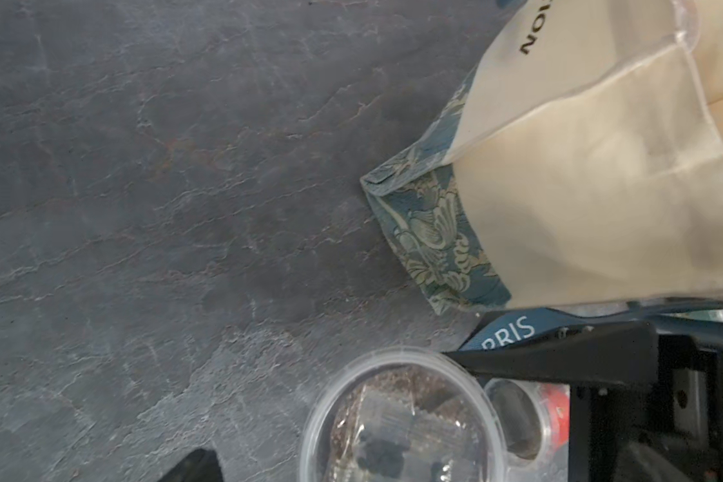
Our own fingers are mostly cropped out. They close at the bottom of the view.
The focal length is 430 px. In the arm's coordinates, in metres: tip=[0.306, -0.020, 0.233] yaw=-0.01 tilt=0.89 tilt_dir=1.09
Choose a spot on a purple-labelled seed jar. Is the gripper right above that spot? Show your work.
Purple-labelled seed jar: at (401, 471)
Where the gripper would land: (336, 436)
Error right in the picture ≈ 0.021 m
Error up in the picture ≈ -0.010 m
Picture right, in the arm's axes = (cos(yaw), sin(yaw)) = (cos(-0.01), sin(-0.01)) = (1.000, -0.010)
Picture up, in the arm's axes = (-sin(yaw), cos(yaw)) = (0.010, 1.000)
Move = error right × picture right + error up × picture up = 0.021 × (1.000, -0.010) + (-0.010) × (0.010, 1.000) = (0.021, -0.010) m
Target = tip + move = (0.306, -0.020) + (0.021, -0.010) = (0.327, -0.030) m
Length of the move = √(0.021² + (-0.010)²) = 0.023 m
Lined up (within 0.02 m)? 0.023 ≥ 0.02, so no
